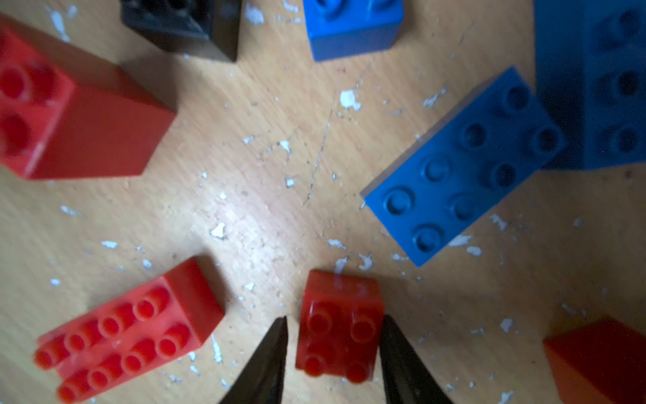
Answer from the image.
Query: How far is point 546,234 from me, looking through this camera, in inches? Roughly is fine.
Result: 4 inches
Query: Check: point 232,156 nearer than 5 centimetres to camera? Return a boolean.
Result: False
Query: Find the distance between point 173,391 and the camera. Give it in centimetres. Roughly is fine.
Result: 12 centimetres
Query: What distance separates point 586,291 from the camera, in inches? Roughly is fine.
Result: 4 inches
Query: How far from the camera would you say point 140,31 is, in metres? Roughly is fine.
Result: 0.08 metres
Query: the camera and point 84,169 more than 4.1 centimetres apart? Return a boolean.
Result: True
